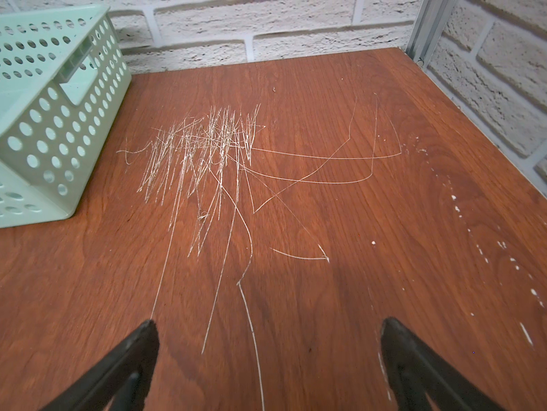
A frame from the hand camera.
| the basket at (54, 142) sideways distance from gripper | Left: 7.3in. |
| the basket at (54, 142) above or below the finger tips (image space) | Above. |
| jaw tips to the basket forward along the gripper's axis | 5.0in. |
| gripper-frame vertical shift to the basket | Up: 1.7in. |
